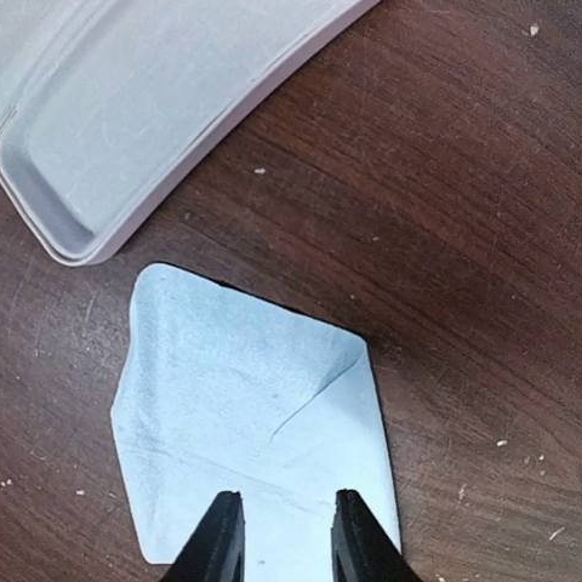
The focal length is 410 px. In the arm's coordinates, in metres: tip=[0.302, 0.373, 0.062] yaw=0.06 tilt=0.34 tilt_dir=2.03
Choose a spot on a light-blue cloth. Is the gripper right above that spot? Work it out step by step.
Light-blue cloth: pixel (246, 397)
Going straight down, the gripper lands at: (305, 428)
Error right in the picture ≈ -0.021 m
Error up in the picture ≈ 0.011 m
Picture right, in the arm's axes = (cos(yaw), sin(yaw)) = (cos(0.06), sin(0.06)) = (0.998, 0.060)
Picture up, in the arm's axes = (-sin(yaw), cos(yaw)) = (-0.060, 0.998)
Move = error right × picture right + error up × picture up = -0.021 × (0.998, 0.060) + 0.011 × (-0.060, 0.998) = (-0.022, 0.010) m
New position = tip + move = (0.302, 0.373) + (-0.022, 0.010) = (0.280, 0.383) m
Length of the move = √((-0.022)² + 0.010²) = 0.024 m
Lined up (within 0.02 m)? 0.024 ≥ 0.02, so no
